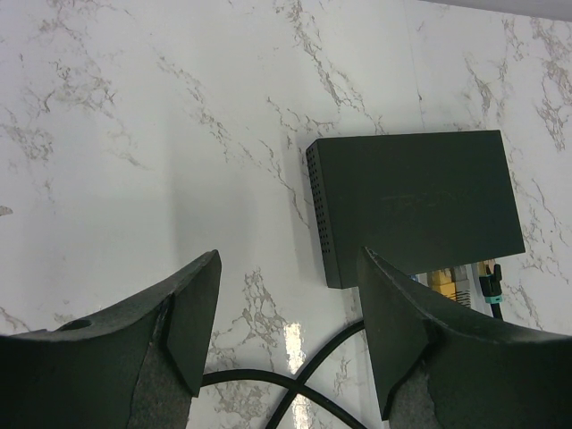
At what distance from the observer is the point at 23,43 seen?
0.213m

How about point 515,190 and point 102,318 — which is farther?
point 515,190

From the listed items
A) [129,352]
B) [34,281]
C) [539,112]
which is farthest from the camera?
[539,112]

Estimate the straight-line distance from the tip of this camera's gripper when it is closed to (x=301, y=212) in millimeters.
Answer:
102

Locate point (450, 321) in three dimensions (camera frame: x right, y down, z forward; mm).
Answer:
(35, 23, 76)

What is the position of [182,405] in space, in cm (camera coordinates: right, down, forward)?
(-3.1, 5.4, 9.9)

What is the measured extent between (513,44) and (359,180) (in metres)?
0.239

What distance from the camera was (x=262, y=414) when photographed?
0.222 meters

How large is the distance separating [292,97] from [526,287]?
0.252 meters

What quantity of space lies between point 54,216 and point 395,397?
0.678ft

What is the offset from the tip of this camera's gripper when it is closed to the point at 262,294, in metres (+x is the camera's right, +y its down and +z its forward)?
(-0.017, 0.034, 0.084)

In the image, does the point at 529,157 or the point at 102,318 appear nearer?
the point at 102,318

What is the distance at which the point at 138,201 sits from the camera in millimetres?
219

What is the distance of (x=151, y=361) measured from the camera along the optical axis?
0.078m

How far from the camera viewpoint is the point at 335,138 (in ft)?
0.772

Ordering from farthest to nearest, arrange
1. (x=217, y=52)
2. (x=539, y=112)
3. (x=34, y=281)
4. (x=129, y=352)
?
(x=539, y=112) > (x=217, y=52) > (x=34, y=281) > (x=129, y=352)

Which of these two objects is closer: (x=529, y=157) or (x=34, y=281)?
(x=34, y=281)

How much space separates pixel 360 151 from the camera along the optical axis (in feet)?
0.785

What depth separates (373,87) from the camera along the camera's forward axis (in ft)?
0.918

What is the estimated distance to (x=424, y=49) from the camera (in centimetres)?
30.0

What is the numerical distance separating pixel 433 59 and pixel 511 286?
0.205 meters

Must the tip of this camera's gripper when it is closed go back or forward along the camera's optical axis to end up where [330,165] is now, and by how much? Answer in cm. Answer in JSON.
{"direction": "forward", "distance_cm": 8.2}

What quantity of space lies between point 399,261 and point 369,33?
188 millimetres

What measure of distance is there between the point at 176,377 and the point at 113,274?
0.453 ft

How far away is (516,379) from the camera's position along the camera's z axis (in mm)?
50

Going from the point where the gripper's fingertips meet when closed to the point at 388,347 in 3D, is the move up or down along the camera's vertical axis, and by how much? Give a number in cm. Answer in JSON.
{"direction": "down", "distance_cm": 2.1}

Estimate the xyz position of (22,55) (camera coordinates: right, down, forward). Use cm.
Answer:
(-16.4, -9.8, 21.2)
